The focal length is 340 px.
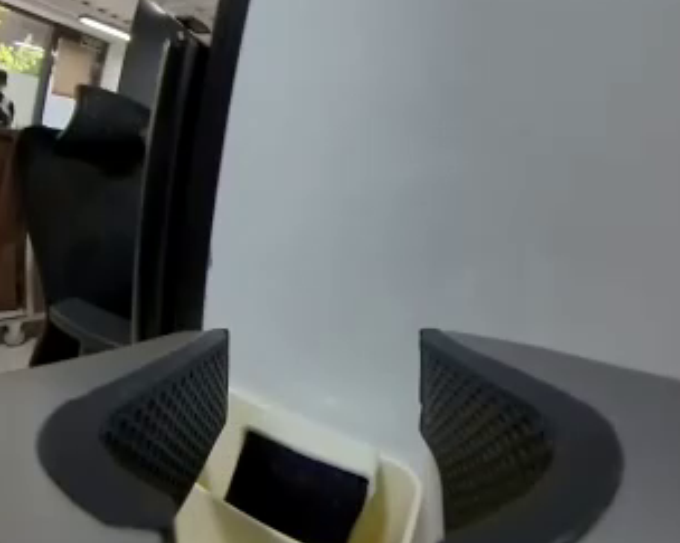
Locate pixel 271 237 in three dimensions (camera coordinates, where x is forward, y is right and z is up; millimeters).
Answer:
(144, -29, 14)

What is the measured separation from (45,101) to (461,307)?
5.158 m

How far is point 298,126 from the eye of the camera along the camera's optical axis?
0.423ft

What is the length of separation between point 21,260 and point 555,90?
1.940 meters

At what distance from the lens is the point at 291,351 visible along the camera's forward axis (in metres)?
0.153

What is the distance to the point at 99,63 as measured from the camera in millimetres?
3172

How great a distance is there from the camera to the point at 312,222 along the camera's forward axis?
0.136 meters

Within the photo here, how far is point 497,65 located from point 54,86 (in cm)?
510.4

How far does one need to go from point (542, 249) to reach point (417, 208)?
46 mm

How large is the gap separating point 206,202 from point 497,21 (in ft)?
0.481

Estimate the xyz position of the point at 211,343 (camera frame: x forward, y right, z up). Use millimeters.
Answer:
(107, -40, -24)

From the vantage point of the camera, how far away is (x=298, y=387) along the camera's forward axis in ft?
0.511

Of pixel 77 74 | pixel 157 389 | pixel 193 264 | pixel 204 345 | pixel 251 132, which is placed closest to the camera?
pixel 157 389

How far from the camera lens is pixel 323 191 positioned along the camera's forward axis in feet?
0.432

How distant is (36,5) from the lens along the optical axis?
234.1cm

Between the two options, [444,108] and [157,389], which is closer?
[157,389]

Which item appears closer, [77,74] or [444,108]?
[444,108]

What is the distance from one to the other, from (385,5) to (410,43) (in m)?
0.021

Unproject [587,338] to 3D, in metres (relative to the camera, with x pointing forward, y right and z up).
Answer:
(0.113, 0.087, -0.029)

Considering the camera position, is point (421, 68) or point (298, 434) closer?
point (421, 68)

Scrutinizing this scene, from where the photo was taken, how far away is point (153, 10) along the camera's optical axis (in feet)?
3.471

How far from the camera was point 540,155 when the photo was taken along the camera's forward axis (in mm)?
103

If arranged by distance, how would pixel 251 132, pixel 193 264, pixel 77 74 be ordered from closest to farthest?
pixel 251 132 < pixel 193 264 < pixel 77 74
